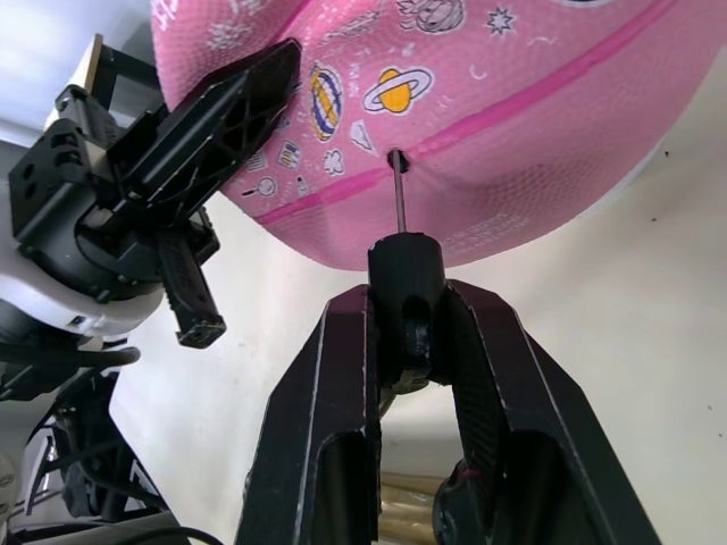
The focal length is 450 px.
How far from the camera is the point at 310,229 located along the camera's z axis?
0.154 metres

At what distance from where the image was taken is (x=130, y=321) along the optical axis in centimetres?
16.0

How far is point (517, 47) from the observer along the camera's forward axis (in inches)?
3.60

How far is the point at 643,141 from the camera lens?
0.351ft

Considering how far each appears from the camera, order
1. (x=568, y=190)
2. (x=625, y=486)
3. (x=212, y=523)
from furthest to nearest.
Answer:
(x=212, y=523) > (x=568, y=190) > (x=625, y=486)

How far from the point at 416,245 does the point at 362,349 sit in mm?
33

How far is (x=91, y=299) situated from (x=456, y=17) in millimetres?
140

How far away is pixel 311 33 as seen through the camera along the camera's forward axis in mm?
116

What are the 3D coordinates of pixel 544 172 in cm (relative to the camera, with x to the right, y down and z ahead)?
(4.7, -2.5, 11.3)

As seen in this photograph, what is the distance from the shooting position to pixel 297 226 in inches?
6.08

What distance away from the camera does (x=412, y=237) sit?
0.098 meters

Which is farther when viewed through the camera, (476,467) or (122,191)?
(122,191)

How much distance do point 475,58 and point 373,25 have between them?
0.026 m

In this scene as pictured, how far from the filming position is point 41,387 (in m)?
0.160

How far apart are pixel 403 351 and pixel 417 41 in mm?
69

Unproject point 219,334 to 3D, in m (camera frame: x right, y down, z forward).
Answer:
(-0.045, 0.021, 0.141)

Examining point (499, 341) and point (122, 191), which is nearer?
point (499, 341)
